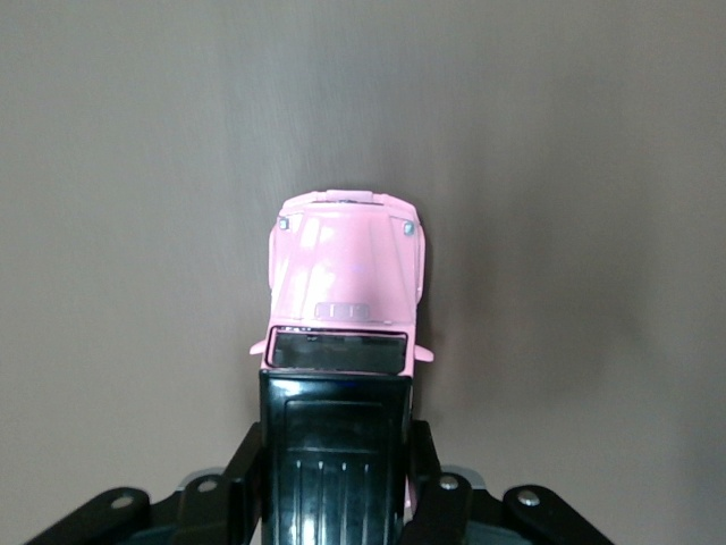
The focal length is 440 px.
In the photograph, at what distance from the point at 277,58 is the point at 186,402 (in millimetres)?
131

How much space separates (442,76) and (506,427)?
0.129 meters

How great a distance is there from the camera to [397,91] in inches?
5.86

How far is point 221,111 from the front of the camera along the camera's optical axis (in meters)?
0.152

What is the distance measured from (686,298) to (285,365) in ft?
0.468

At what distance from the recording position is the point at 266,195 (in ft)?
0.512

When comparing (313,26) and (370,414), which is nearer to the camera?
(370,414)

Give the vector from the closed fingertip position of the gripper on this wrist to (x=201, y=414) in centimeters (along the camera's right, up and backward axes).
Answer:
(-5.4, 0.9, -0.6)

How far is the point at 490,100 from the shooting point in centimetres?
14.8

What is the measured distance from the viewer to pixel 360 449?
0.125 meters

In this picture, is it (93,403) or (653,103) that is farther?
(93,403)

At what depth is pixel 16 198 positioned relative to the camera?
0.159 m

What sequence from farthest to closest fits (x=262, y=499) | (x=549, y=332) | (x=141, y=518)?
1. (x=549, y=332)
2. (x=262, y=499)
3. (x=141, y=518)

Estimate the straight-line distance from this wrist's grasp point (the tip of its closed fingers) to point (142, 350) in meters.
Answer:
0.083

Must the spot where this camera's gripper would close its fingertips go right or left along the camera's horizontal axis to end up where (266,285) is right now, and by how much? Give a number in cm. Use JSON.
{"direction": "left", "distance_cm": 2.7}

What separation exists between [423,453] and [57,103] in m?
0.172

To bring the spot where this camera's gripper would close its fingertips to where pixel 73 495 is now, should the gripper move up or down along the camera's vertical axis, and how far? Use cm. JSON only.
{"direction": "down", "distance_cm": 2.7}

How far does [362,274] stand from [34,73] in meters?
0.135

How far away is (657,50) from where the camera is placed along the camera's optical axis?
0.144 meters

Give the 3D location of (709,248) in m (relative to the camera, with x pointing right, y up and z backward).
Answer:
(0.121, 0.010, -0.153)

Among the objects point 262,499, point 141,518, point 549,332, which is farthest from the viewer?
point 549,332

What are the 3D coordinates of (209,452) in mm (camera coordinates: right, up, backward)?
(-62, -69, -173)

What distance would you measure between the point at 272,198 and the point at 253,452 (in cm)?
8.5

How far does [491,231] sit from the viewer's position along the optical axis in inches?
6.12

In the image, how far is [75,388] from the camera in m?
0.170

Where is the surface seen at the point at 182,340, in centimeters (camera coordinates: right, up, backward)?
(-7.0, -2.4, -16.6)

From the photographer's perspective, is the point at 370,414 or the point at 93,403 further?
the point at 93,403
